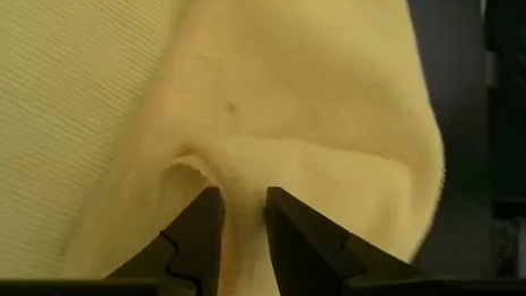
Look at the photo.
Is the gripper going to be short of the cloth at (14, 29) even after moving 38 millimetres in the direction it points?
1) No
2) Yes
1

left or right of the gripper, the cloth at (14, 29)?
1) left
2) right
1

